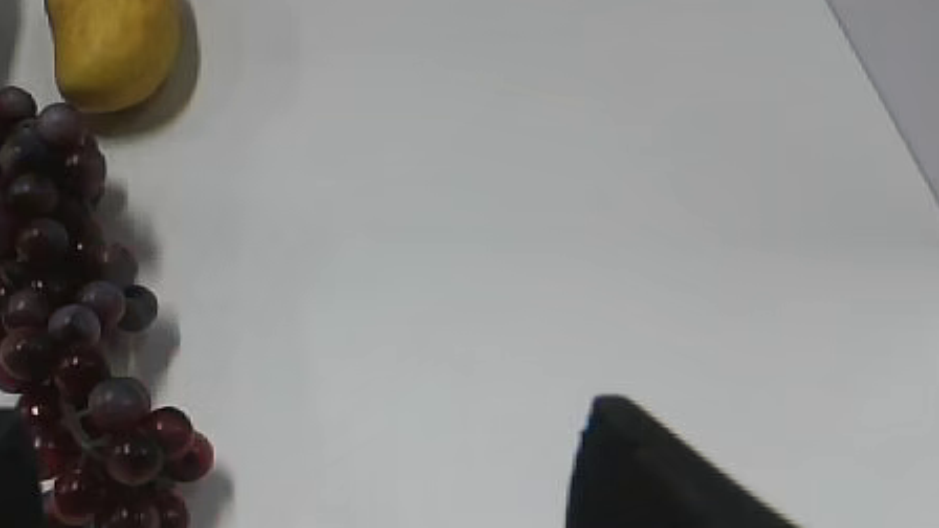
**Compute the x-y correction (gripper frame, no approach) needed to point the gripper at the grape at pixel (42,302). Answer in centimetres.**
Left 8.9 cm, down 8.4 cm.

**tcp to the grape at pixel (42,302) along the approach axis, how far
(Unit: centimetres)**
22.5 cm.

